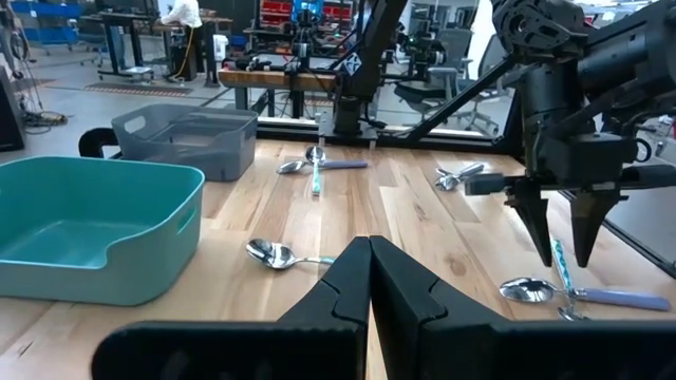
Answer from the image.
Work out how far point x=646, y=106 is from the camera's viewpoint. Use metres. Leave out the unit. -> 0.285
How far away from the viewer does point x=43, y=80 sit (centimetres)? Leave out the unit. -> 422.0
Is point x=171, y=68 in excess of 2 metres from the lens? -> Yep
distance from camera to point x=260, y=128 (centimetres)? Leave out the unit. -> 73.6
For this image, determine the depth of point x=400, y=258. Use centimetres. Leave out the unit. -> 8.7
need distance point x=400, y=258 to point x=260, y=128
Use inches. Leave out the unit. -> 27.3
